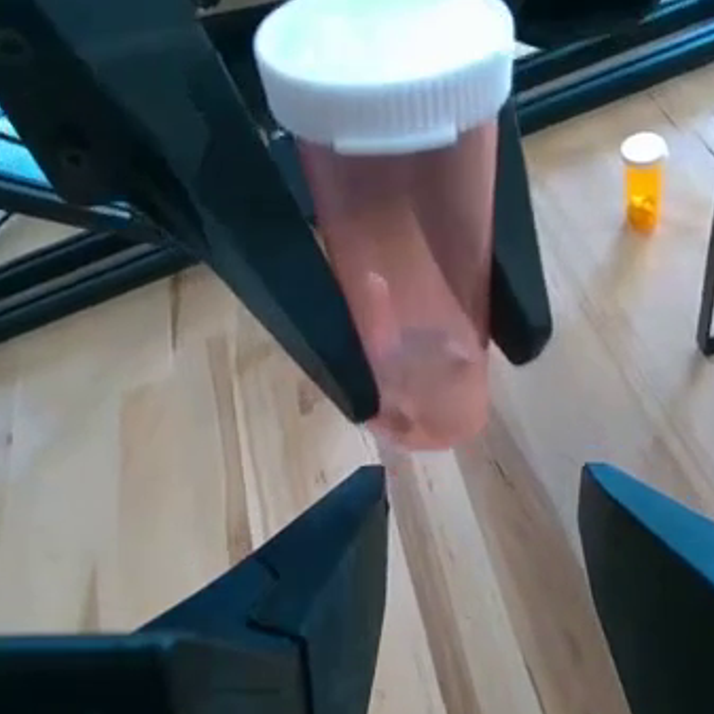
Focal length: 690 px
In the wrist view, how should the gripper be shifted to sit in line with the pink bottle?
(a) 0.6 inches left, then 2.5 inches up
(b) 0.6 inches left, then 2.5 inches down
(a) 0.6 inches left, then 2.5 inches up
